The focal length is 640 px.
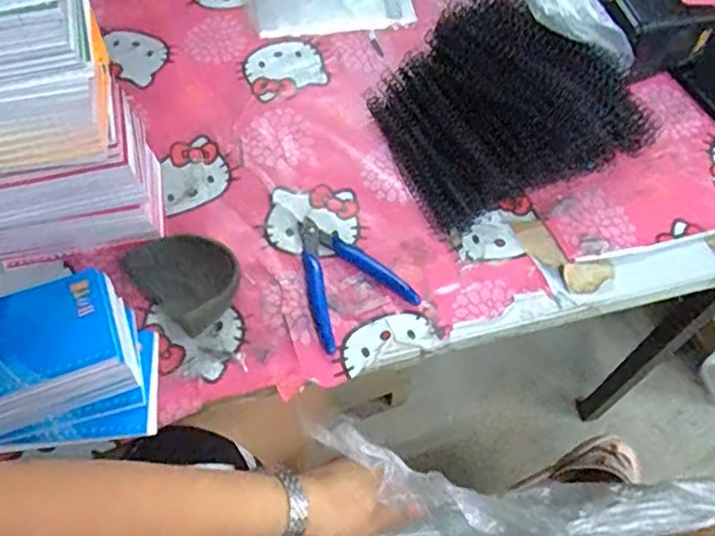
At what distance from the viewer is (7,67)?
38.0 cm

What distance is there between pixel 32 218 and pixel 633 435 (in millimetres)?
1116

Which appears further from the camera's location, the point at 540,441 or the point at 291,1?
the point at 540,441

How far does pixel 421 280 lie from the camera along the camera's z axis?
20.89 inches

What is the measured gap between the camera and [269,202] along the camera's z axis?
0.558m

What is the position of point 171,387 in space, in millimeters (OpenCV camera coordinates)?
(-139, 90, 480)

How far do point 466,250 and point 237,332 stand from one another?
199 mm

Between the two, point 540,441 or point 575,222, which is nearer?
point 575,222

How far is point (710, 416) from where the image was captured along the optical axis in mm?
1159

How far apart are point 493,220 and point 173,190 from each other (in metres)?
0.282

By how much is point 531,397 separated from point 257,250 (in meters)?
0.800

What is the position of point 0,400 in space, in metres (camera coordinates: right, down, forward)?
(-0.239, 0.089, 0.429)

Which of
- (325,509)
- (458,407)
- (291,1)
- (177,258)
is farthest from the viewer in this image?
(458,407)

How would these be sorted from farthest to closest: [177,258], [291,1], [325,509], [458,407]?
[458,407] > [291,1] > [177,258] > [325,509]

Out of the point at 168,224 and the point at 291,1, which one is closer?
the point at 168,224

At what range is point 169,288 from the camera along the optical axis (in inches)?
20.22

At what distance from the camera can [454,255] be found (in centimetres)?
53.5

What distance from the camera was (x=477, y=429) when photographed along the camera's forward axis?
119.6 cm

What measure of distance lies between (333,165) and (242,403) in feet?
0.735

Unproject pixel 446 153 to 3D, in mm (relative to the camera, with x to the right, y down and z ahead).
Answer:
(79, -102, 569)

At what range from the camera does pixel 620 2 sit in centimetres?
57.0

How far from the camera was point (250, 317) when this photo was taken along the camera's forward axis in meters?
0.508

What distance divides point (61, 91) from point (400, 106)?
0.962 ft
